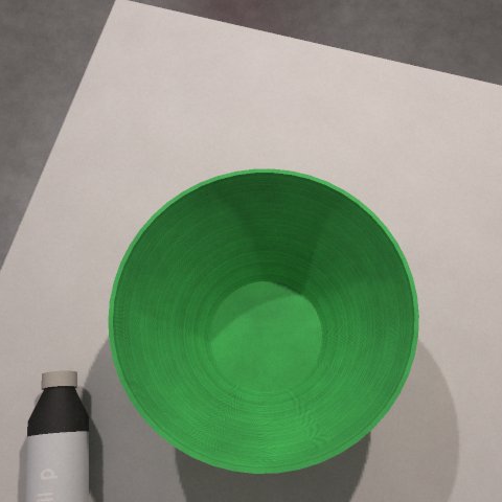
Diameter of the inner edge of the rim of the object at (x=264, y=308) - 237 millimeters
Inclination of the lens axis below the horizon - 71 degrees
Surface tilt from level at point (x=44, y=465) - 6 degrees
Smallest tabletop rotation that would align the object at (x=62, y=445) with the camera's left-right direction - 86 degrees
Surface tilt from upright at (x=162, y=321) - 32 degrees
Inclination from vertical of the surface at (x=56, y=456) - 74 degrees
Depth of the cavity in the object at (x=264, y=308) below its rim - 110 millimeters
